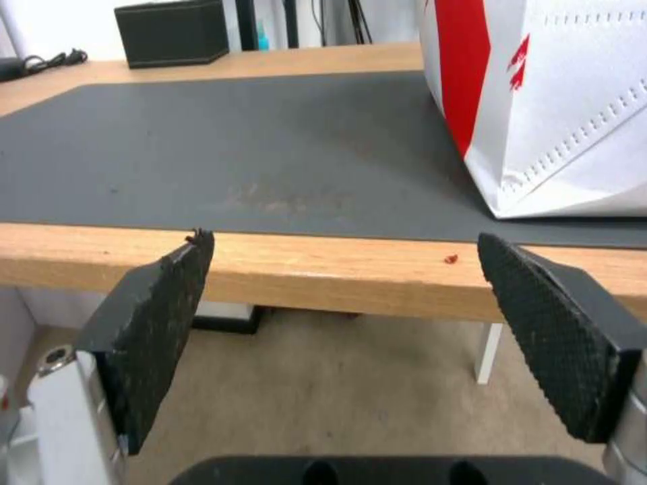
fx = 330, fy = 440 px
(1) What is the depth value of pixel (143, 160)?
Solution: 36.3 centimeters
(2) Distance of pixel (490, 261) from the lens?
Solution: 12.2 centimeters
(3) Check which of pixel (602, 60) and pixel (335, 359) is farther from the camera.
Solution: pixel (335, 359)
